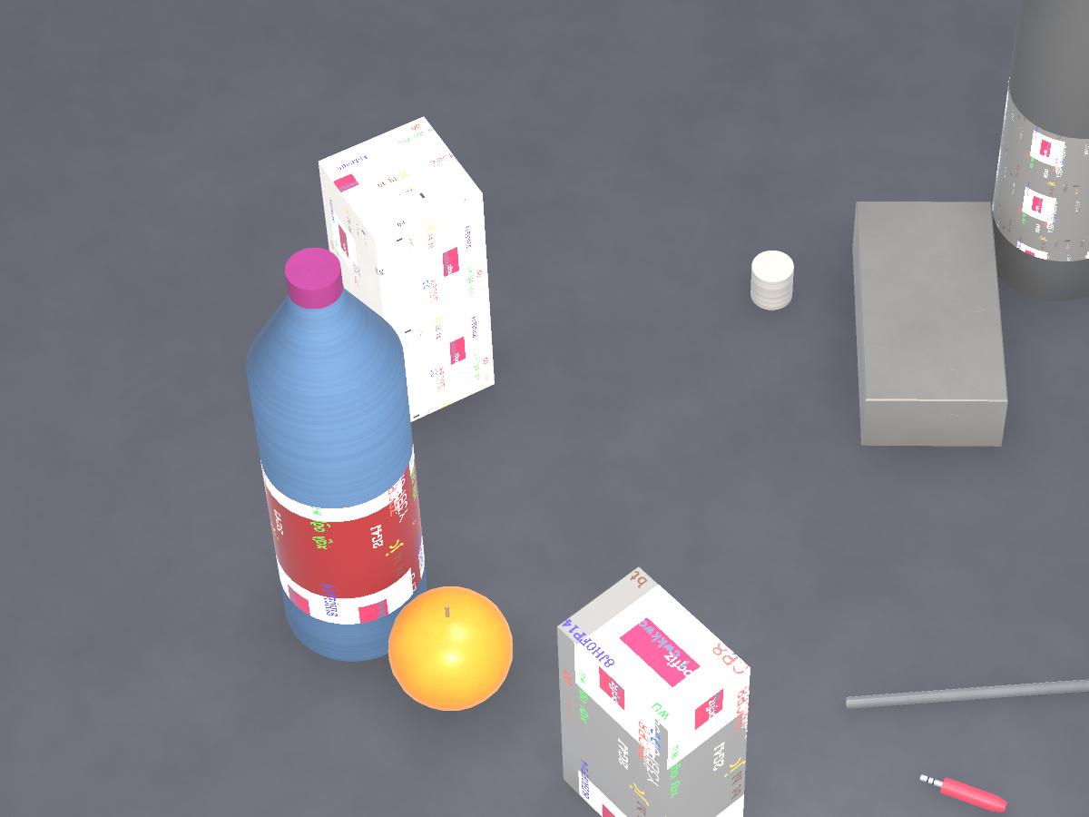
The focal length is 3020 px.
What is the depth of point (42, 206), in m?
2.071
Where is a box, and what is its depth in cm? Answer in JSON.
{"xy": [928, 324], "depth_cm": 192.3}
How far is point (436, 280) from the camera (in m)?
1.855
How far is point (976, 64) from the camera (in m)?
2.131
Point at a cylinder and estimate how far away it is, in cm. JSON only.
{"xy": [771, 280], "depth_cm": 197.5}
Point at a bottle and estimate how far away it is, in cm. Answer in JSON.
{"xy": [337, 462], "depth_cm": 167.7}
